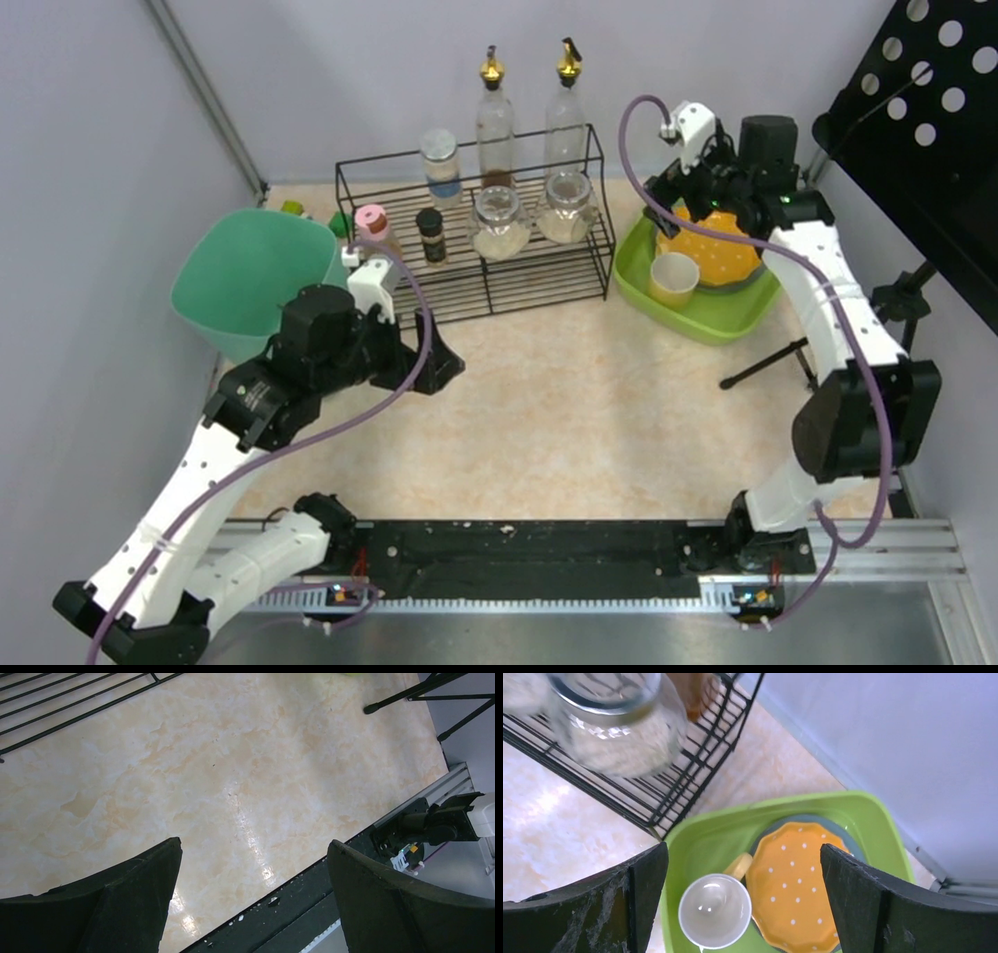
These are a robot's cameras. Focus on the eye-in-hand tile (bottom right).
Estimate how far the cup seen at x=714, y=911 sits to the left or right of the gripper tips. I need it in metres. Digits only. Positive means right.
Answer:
-0.038
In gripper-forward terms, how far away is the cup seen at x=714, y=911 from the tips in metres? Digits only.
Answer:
0.023
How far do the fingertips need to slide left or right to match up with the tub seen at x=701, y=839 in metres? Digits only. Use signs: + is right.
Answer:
-0.070
